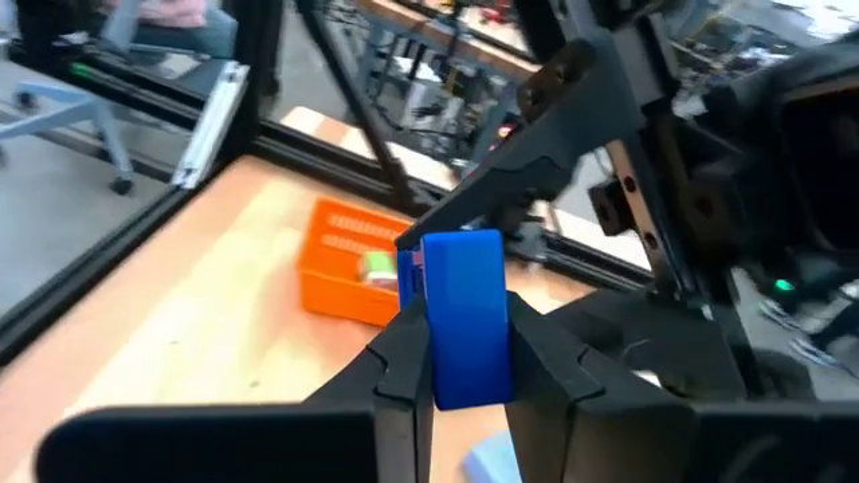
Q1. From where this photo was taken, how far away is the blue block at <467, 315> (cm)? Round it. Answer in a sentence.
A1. The z-distance from the camera to the blue block at <467, 315> is 9 cm.

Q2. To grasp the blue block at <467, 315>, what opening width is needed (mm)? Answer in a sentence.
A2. Edge to edge, the blue block at <467, 315> spans 16 mm.

